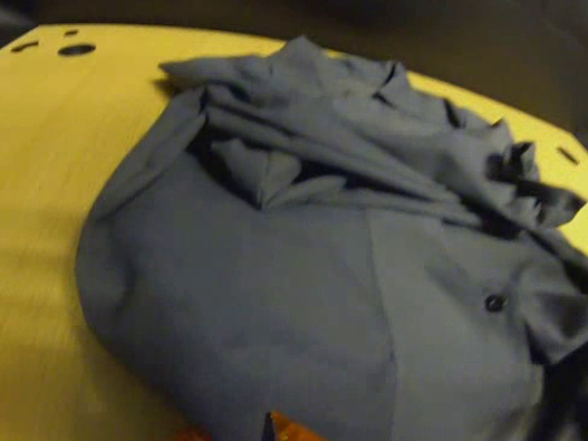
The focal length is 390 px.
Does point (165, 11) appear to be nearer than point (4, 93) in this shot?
No

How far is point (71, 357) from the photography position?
0.16 meters

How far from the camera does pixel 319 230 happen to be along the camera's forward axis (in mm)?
264

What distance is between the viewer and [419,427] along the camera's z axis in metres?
0.17

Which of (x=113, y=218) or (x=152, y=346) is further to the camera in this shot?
(x=113, y=218)

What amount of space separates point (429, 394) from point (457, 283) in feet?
0.32

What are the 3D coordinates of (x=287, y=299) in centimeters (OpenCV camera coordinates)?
(-0.3, 5.1, 21.6)

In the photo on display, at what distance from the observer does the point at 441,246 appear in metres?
0.28

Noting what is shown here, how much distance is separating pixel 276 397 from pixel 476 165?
10.46 inches

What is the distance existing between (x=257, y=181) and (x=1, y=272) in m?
0.18

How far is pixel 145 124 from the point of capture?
322mm

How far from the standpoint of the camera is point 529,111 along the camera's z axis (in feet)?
2.09

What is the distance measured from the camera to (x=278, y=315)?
0.679 feet

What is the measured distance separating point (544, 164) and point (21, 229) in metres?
0.66

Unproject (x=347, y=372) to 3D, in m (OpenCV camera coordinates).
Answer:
(0.030, 0.091, 0.190)

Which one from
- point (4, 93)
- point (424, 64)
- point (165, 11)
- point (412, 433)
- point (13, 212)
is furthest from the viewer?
point (424, 64)

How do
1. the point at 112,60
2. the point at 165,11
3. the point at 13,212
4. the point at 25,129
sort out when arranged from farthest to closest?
the point at 165,11, the point at 112,60, the point at 25,129, the point at 13,212

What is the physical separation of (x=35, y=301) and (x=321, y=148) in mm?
219

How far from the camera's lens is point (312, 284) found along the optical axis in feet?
0.75

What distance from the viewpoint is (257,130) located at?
27.0cm

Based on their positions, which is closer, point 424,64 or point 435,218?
point 435,218

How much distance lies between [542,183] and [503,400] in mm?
210

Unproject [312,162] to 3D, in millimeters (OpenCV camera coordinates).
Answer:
(14, -48, 274)
